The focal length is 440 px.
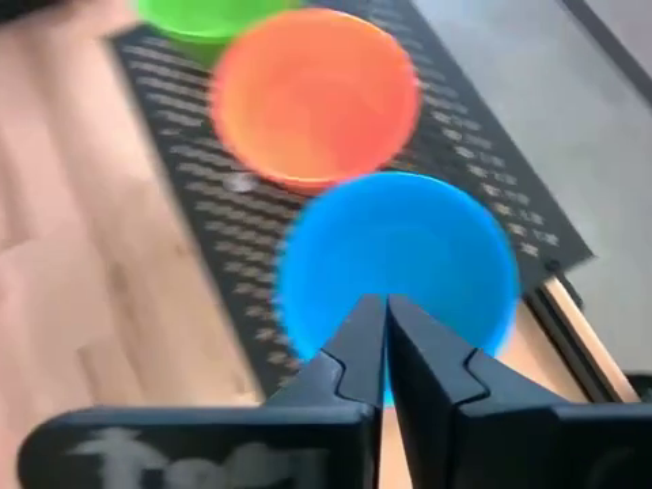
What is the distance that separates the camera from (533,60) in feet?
4.941

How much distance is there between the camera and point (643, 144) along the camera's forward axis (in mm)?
1397

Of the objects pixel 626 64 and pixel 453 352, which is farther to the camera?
pixel 626 64

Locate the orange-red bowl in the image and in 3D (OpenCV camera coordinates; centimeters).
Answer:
(314, 94), at (-0.8, -10.7, 31.6)

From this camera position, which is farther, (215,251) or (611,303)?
(611,303)

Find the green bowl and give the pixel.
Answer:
(197, 16)

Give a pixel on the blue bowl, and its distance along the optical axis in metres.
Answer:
(397,277), 0.271 metres

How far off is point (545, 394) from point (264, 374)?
229 mm

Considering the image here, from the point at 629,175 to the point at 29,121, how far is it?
1.570 m

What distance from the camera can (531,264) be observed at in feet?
0.910

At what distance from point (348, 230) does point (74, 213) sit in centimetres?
35.3

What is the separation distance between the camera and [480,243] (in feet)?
0.793

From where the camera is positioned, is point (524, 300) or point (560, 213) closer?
point (560, 213)

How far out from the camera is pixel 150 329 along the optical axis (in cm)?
43.6

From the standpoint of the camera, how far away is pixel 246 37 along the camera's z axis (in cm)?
27.4

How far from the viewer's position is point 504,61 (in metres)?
1.508

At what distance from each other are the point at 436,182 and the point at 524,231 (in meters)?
0.088

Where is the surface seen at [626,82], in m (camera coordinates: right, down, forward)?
(1.055, -0.569, 1.477)

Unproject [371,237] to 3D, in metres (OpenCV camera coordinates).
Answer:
(0.028, -0.005, 0.266)

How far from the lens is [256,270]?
290 millimetres
